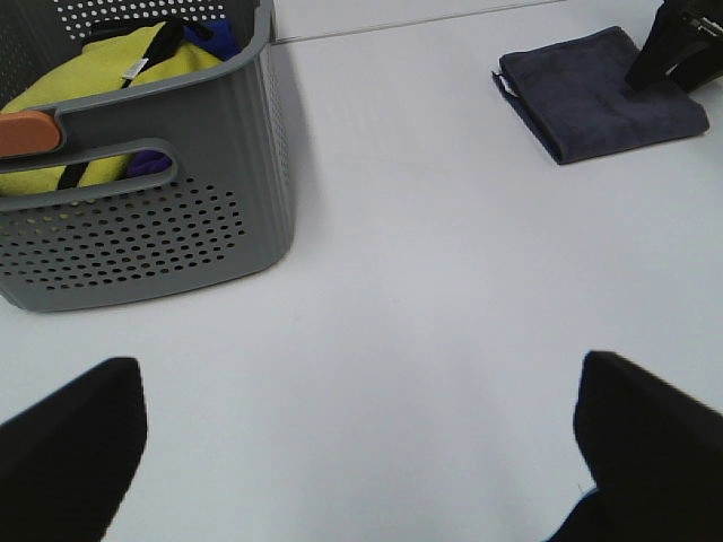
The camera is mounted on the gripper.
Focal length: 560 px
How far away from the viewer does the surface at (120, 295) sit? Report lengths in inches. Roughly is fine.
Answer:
16 in
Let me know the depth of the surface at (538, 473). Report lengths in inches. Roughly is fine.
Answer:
13 in
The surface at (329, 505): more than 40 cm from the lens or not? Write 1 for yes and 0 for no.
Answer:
0
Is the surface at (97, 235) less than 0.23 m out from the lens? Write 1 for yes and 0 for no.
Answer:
0
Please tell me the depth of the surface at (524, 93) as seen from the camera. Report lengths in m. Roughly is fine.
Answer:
0.55 m
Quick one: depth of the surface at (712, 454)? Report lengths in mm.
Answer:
80 mm
